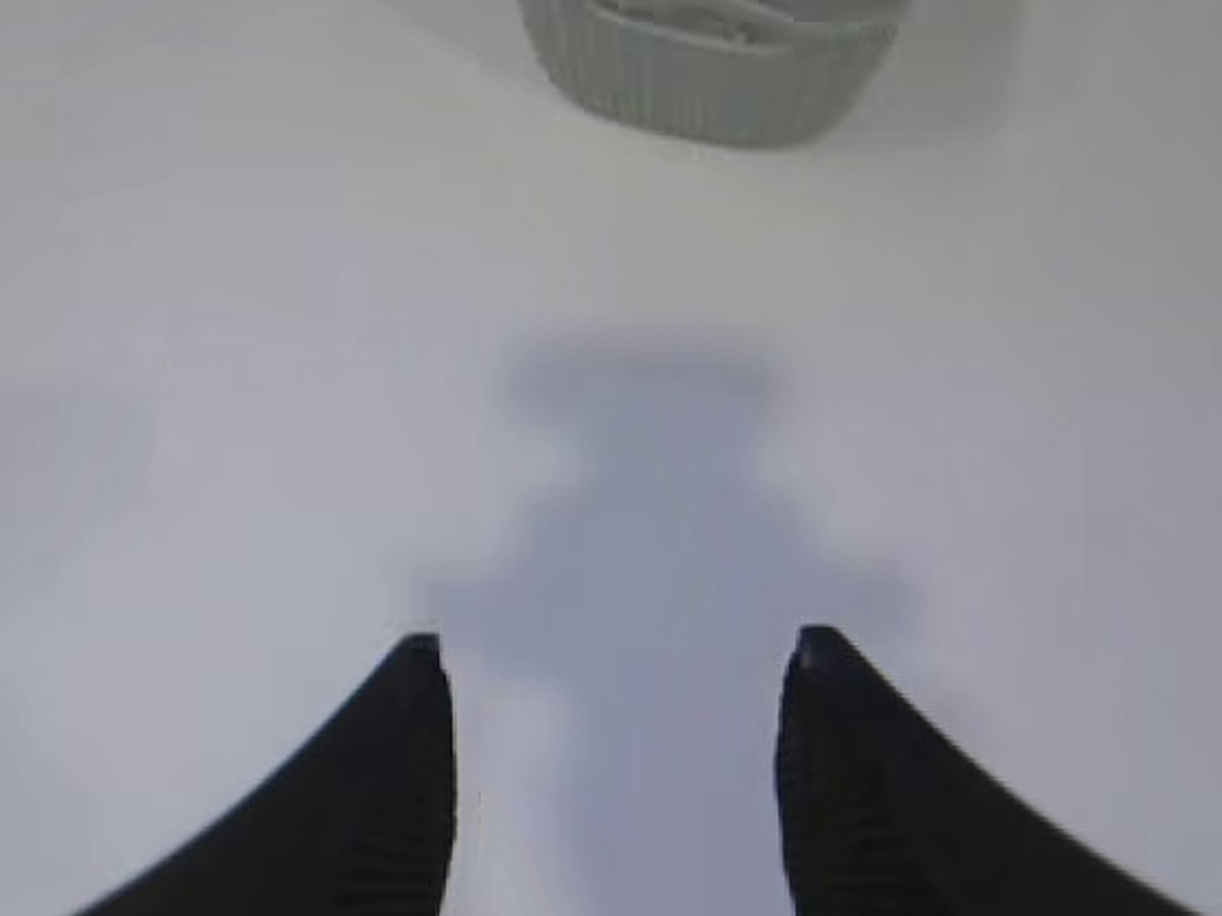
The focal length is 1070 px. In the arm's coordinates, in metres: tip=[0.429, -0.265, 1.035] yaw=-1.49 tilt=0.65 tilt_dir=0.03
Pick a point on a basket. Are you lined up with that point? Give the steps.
Basket: at (707, 51)
Going straight down, the gripper lands at: (569, 675)
Offset right in the picture ≈ 0.046 m
Offset up in the picture ≈ 0.210 m
Picture right, in the arm's axes = (cos(yaw), sin(yaw)) = (cos(-1.49), sin(-1.49)) = (0.081, -0.997)
Picture up, in the arm's axes = (-sin(yaw), cos(yaw)) = (0.997, 0.081)
Move = offset right * picture right + offset up * picture up = 0.046 * (0.081, -0.997) + 0.210 * (0.997, 0.081) = (0.213, -0.029) m
Target = tip + move = (0.429, -0.265) + (0.213, -0.029) = (0.642, -0.294) m
Distance to move = sqrt(0.213^2 + (-0.029)^2) = 0.215 m
Lined up (within 0.02 m)? 0.215 >= 0.02, so no
